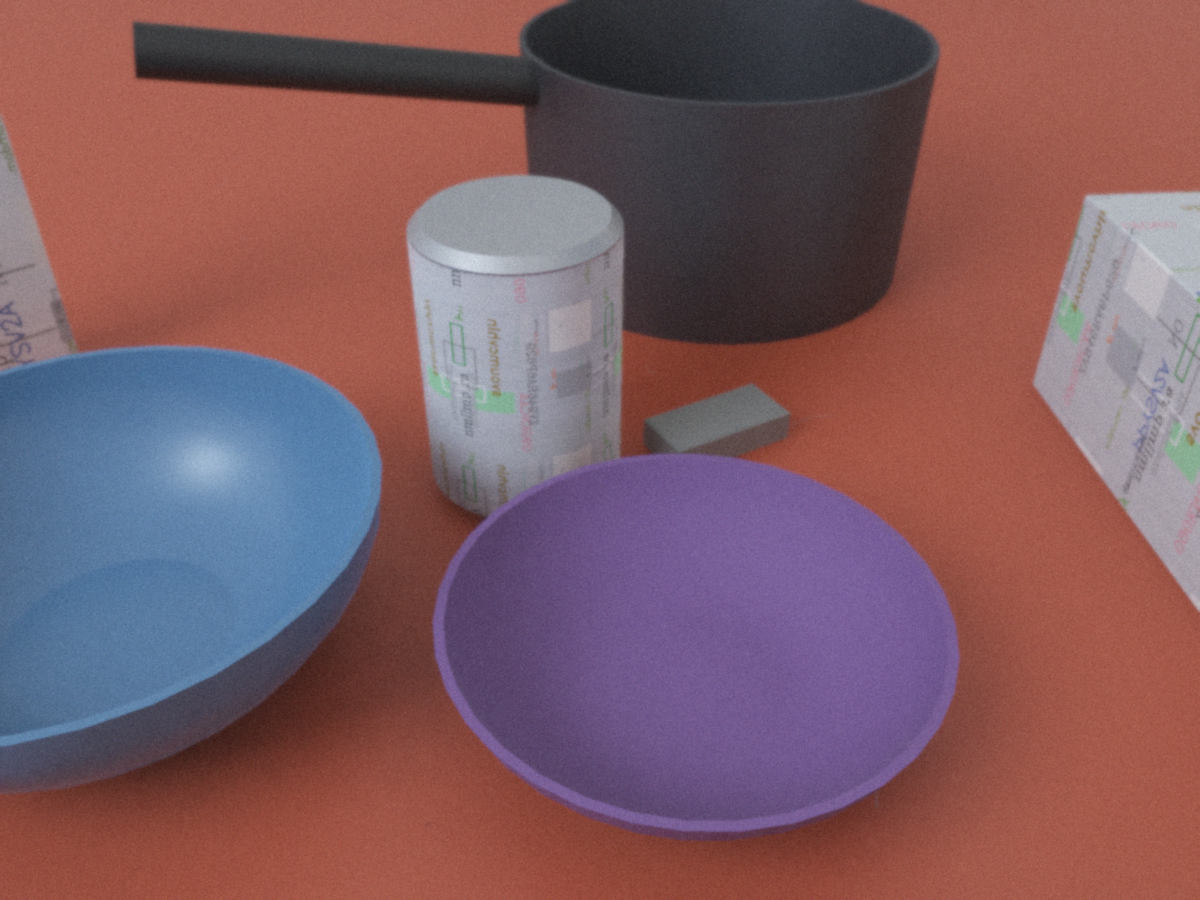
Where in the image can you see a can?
(517,333)

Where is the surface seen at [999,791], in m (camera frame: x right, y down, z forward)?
(0.115, 0.098, 0.315)

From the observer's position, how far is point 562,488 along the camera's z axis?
37.0 centimetres

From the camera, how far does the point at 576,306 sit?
359mm

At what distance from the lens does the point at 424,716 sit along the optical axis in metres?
0.34

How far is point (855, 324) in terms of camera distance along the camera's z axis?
0.53 metres

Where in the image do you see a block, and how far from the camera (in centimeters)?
(719, 425), 43.8 centimeters

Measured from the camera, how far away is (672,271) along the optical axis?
0.50 m

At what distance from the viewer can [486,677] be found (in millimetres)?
323

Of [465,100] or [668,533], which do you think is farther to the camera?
[465,100]

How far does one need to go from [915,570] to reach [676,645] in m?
0.08

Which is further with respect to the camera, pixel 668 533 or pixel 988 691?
pixel 668 533

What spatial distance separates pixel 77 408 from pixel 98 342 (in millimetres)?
131

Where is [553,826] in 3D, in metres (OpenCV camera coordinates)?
(-0.013, 0.105, 0.305)

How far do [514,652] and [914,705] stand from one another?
0.12 m

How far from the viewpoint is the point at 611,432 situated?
15.98 inches

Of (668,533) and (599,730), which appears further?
(668,533)

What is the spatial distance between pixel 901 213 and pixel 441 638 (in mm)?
334

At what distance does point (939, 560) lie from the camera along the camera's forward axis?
394 millimetres
